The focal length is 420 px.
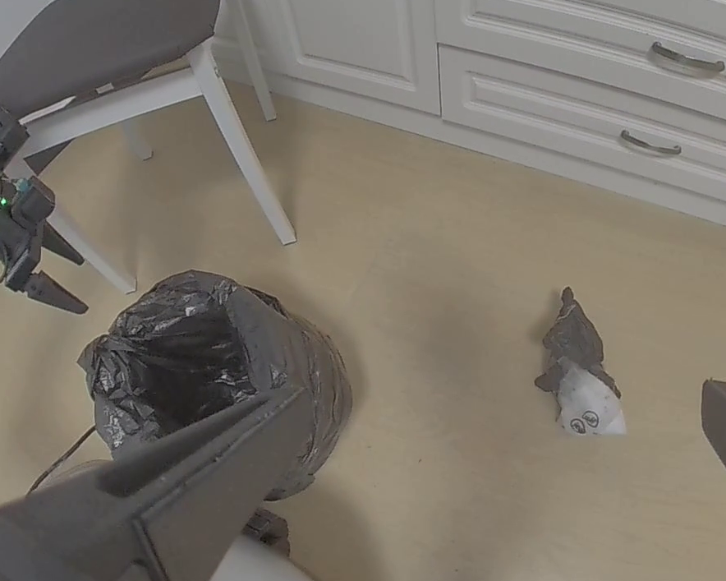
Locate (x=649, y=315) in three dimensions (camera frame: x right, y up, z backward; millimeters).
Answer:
(465, -63, -611)

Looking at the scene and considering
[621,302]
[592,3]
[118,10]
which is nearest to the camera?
[592,3]

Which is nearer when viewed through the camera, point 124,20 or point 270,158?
point 124,20

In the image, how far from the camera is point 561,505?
53.4 cm

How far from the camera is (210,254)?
2.773 feet

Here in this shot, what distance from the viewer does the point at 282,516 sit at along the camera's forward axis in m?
0.613

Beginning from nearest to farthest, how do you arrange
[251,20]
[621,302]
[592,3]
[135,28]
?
[592,3] < [135,28] < [621,302] < [251,20]

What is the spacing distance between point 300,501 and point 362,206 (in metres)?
0.514

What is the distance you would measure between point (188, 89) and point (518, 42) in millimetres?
479

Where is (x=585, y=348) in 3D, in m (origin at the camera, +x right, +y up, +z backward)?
(0.293, -0.089, -0.532)

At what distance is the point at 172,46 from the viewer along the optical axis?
1.431 feet

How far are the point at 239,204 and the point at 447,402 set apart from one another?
0.566 meters

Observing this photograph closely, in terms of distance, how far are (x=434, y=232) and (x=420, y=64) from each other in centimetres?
31.2

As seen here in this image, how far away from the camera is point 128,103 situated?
1.648 ft

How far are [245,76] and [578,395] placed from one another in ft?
3.457

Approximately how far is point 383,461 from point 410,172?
53.5 centimetres

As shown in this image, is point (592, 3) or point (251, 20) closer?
point (592, 3)

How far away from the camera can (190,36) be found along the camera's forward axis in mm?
438

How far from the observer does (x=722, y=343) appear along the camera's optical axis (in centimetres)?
55.3

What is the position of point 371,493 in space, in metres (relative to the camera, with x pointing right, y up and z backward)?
(0.001, -0.284, -0.603)

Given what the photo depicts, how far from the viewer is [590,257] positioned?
0.681m

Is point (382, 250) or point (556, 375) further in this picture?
point (382, 250)

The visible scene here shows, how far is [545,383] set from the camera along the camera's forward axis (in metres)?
0.603
